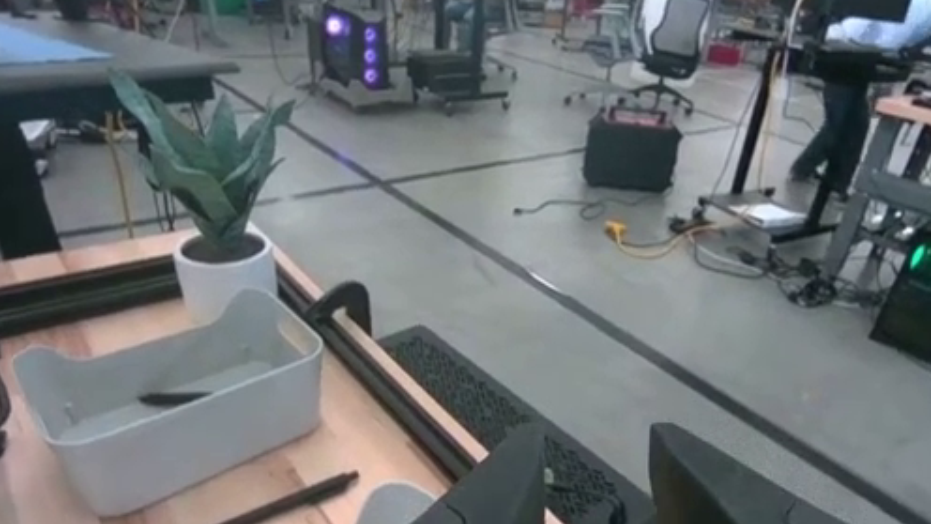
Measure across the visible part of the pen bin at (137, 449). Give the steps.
Physical size ≈ 21.2 cm
Edges: (46, 439), (320, 366)
Size in pixels = √((320 − 46)² + (439 − 366)²) = 284 px
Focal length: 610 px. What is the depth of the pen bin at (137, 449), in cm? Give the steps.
Depth = focal length × physical size ÷ size in pixels = 610 × 21.2 ÷ 284 = 45.5 cm
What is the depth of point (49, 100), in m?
0.874
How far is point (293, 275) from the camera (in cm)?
71.7
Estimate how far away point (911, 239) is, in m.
2.383
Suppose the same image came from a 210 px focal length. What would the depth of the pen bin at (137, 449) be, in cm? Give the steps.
Depth = focal length × physical size ÷ size in pixels = 210 × 21.2 ÷ 284 = 15.7 cm
